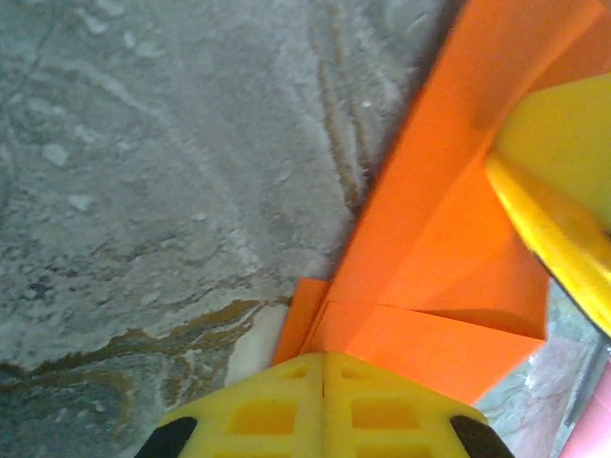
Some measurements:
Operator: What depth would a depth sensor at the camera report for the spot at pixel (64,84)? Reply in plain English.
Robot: I'd say 5.0 cm.
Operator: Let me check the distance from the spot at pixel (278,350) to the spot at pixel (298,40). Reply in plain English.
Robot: Straight line: 6.1 cm.
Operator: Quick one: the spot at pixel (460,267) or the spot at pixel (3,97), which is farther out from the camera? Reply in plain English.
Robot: That would be the spot at pixel (460,267).
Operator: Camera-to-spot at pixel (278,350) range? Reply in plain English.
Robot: I'd estimate 8.7 cm.
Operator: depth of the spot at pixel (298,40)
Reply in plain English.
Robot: Its depth is about 6.7 cm.
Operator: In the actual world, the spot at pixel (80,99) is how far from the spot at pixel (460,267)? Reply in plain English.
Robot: 9.9 cm
